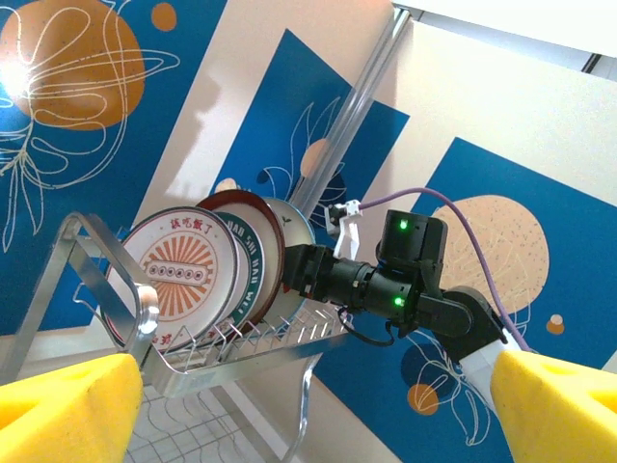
what is distance between point column 375, row 25 and point column 167, row 246
(in centimetres) Spell it out.
Sixty-five centimetres.
distance from camera to point column 507, row 211 (centimetres)? Spell it out.
Seventy-one centimetres.
For the log: distance between point column 318, row 79 and point column 282, row 51 (centimetres)? Spell it out.
Twelve centimetres.
From the viewpoint of this shot, is point column 375, row 25 under 100 centimetres away? True or false?
True.
I'm wondering how far point column 63, row 430 is from point column 99, row 66. (in centimetres) Spell it out.
Fifty-two centimetres.
camera to point column 63, row 430 distance pls
(in centimetres) Spell it out.
Seven centimetres.
